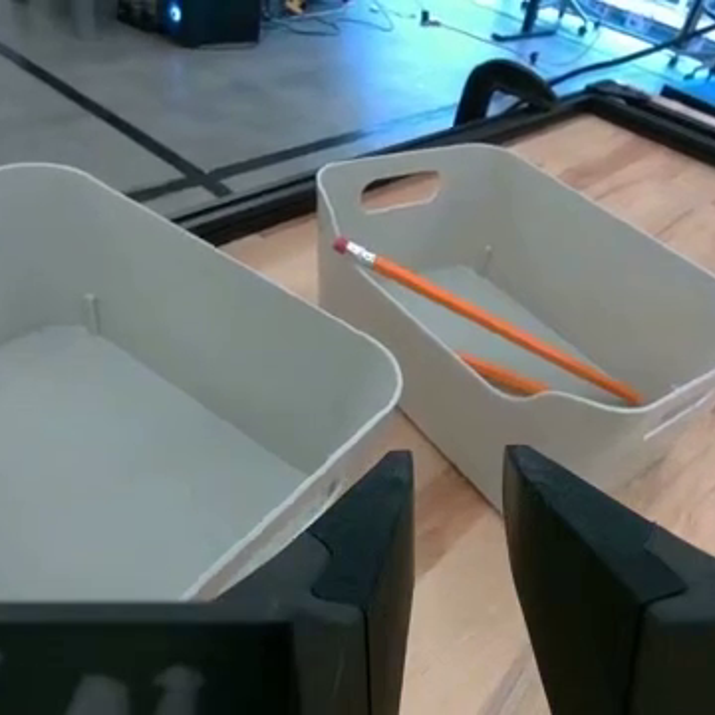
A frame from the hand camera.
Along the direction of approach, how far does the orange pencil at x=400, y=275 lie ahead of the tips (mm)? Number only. 202
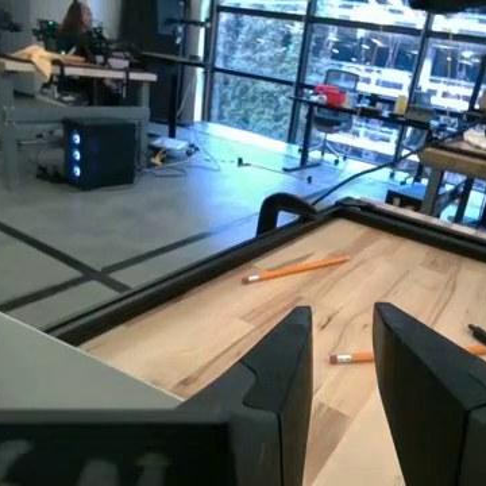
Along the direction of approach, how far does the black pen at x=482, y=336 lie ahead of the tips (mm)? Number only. 323
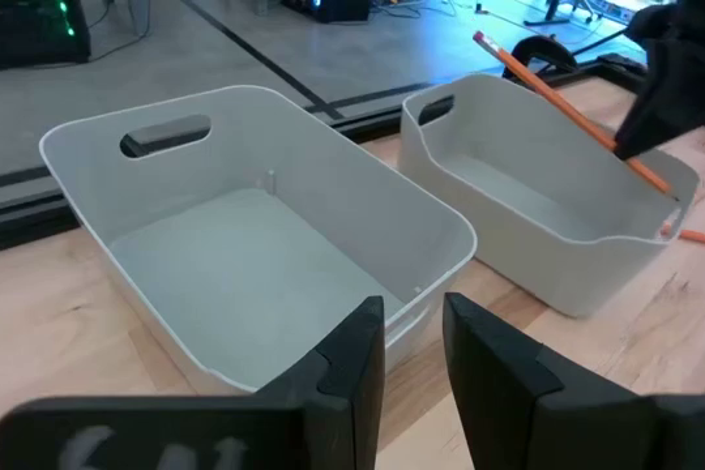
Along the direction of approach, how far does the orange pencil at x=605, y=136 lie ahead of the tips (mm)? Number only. 214
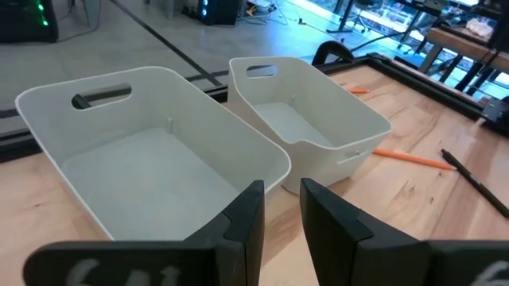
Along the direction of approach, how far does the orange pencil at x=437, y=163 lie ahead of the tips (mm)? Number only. 283
